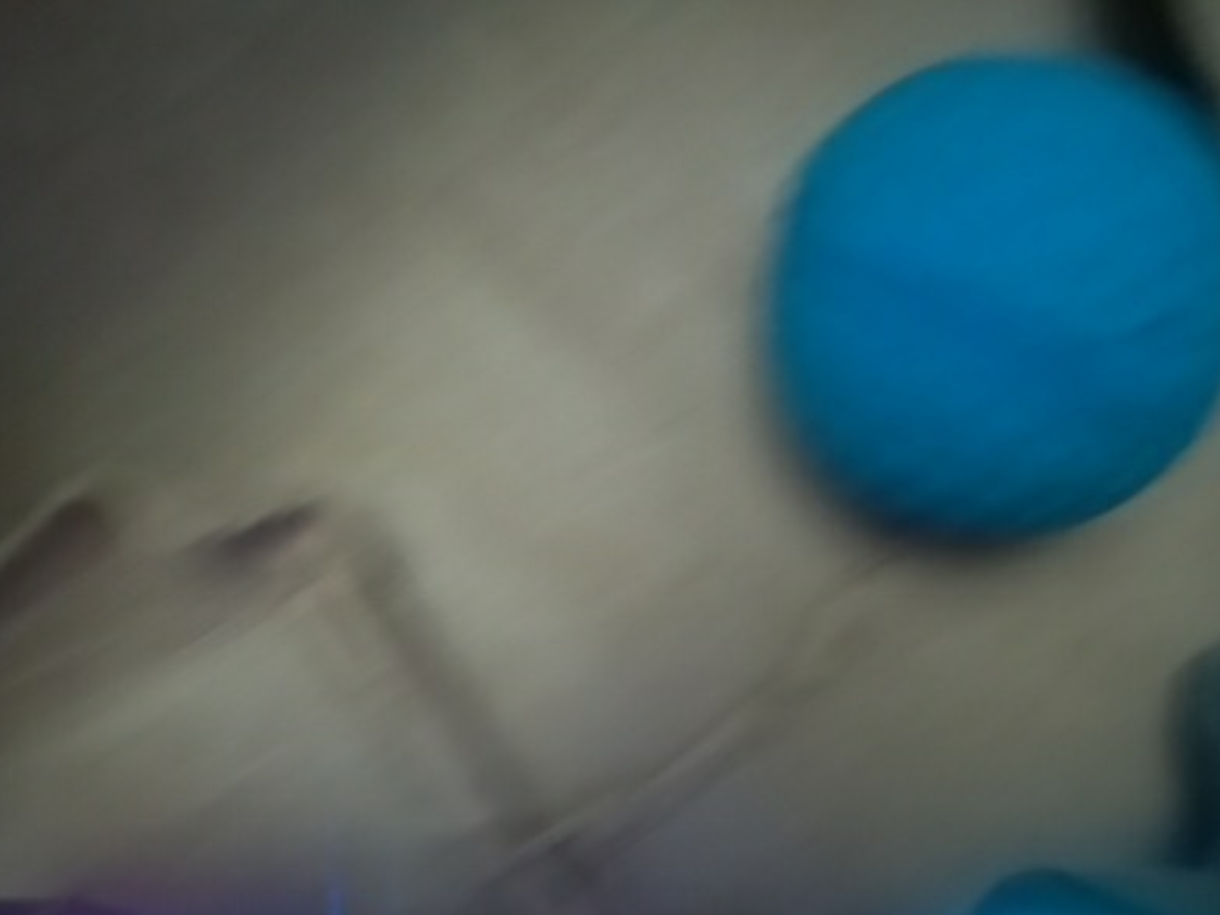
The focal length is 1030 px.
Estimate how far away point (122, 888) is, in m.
0.103
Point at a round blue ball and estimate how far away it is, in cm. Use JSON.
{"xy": [1016, 281], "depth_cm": 8.0}
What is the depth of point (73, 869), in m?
0.103
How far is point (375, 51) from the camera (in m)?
0.108
